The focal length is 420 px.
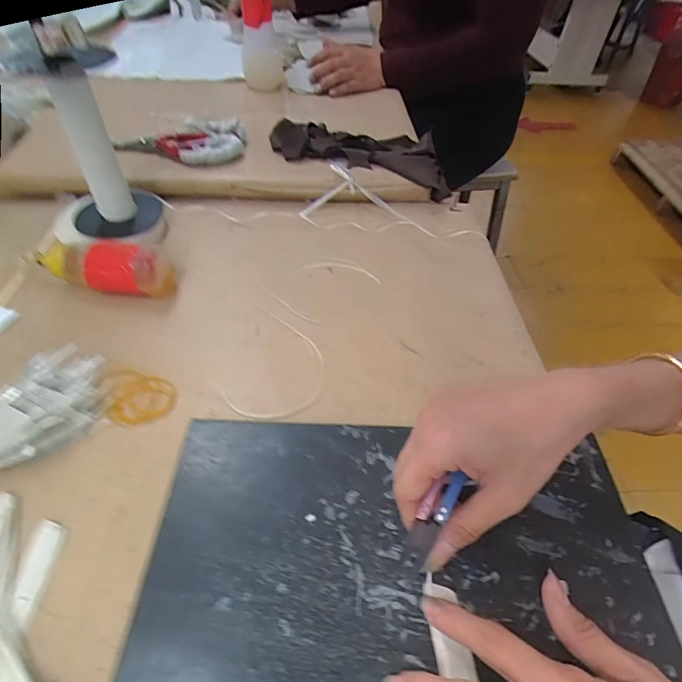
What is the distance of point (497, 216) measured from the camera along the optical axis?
1243mm

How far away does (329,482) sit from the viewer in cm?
29.0

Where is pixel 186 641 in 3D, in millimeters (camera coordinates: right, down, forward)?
(-84, 163, 229)

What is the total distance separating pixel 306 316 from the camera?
0.425m

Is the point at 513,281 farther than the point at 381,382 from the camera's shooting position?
Yes

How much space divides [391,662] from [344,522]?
0.250 ft

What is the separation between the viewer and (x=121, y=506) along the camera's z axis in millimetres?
296

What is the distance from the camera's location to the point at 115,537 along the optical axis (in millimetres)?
283

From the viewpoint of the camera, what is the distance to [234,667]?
22.3 centimetres

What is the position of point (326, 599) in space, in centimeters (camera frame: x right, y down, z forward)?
(-0.9, 14.9, 24.5)

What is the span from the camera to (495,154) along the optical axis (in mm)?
1385

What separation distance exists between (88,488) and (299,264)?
29.8 centimetres

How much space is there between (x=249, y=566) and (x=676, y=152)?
109.52 inches

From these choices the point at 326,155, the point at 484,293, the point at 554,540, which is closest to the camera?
the point at 554,540

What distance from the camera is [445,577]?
25.3cm

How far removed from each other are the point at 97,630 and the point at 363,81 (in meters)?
0.867

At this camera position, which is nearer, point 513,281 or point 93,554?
point 93,554

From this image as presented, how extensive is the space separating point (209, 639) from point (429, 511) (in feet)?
0.458

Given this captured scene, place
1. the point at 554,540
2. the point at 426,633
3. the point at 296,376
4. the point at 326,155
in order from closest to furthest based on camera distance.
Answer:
the point at 426,633
the point at 554,540
the point at 296,376
the point at 326,155

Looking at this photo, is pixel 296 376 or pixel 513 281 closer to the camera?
pixel 296 376

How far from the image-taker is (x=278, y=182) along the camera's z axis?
1.854 ft

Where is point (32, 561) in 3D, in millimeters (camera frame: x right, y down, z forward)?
(-195, 139, 268)

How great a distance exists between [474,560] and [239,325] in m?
0.284
